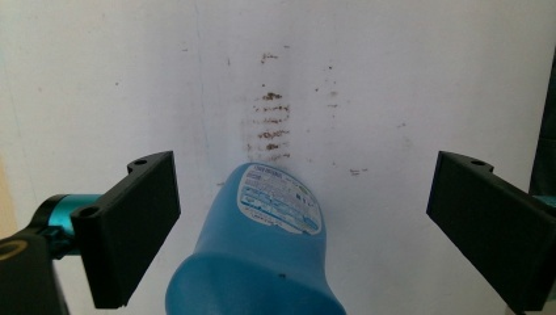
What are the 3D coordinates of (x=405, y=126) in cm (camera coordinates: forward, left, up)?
(25.5, -11.5, 2.8)

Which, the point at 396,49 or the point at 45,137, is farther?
the point at 45,137

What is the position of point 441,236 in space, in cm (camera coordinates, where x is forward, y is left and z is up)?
(27.8, -16.0, -7.8)

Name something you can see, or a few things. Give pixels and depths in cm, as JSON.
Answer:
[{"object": "blue plastic bottle", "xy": [261, 250], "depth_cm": 12.7}]

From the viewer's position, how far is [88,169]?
273 millimetres

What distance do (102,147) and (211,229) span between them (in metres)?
0.188

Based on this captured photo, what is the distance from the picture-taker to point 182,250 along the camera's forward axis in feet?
0.948

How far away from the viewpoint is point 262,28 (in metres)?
0.239

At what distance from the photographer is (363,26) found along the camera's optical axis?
23.6 cm

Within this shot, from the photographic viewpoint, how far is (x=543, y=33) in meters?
0.233

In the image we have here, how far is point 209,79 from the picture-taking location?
25.1cm

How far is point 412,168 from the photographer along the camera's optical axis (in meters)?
0.264

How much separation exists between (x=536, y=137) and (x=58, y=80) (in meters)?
0.433

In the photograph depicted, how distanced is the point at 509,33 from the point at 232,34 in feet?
0.754

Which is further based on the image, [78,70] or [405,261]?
[405,261]

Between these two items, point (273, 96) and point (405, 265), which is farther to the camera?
point (405, 265)

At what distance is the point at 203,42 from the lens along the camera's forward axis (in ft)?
0.798

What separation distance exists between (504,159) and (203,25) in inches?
11.56
